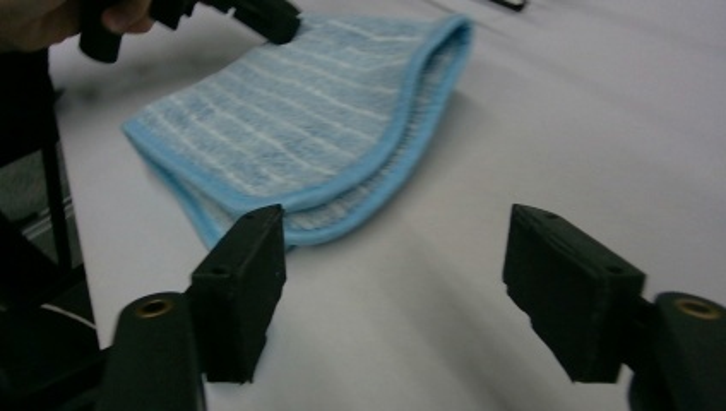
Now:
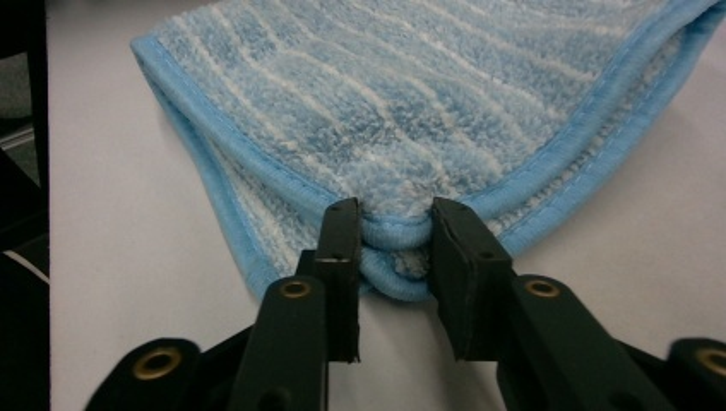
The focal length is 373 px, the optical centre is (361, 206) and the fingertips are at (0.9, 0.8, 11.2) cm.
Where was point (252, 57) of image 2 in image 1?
[198, 120]
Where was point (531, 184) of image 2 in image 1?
[377, 161]
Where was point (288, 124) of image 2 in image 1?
[221, 158]
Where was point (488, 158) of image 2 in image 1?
[349, 155]
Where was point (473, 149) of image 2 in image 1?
[339, 153]
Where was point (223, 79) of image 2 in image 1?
[179, 136]
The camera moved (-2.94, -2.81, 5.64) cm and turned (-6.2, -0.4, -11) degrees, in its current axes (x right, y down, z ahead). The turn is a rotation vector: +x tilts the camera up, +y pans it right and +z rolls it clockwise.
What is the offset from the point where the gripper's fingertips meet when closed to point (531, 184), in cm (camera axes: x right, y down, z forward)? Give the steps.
Same point in image 1: (377, 161)
Lens distortion: small
Corrected for the turn = (377, 161) rotated by (6.2, 0.4, 11) degrees = (392, 124)
Shift in x = 392 − 531 = -139 px
Pixels from centre = 392 − 361 = 31 px
Depth = (focal length × move right − pixels from centre × move ahead) ÷ shift = (373 × (-2.94) − 31 × 5.64) ÷ (-139) = (-1096.62 − 174.84) ÷ (-139) = -1271.46 ÷ (-139) = 9.1 cm
Right of the camera = (x − centre x) × depth ÷ focal length = (531 − 361) × 9.1 ÷ 373 = 4.1 cm
Down from the camera = (y − centre y) × depth ÷ focal length = (184 − 206) × 9.1 ÷ 373 = -0.5 cm
From the fingertips = (right, down, depth) − fingertips = (4.1, -0.5, 9.1) − (0.9, 0.8, 11.2) = (3.2, -1.3, -2.1) cm
Is that point where the fingertips would close? no
